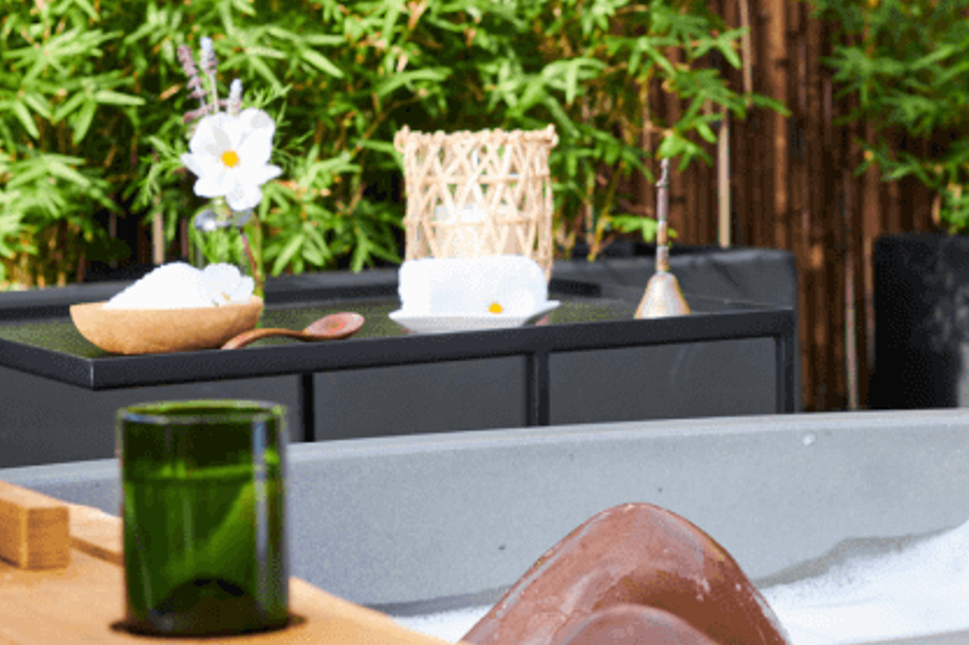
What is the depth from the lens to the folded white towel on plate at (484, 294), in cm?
228.3
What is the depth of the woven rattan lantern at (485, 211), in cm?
258.8
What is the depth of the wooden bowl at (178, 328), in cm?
193.0
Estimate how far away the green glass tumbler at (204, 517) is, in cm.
67.9
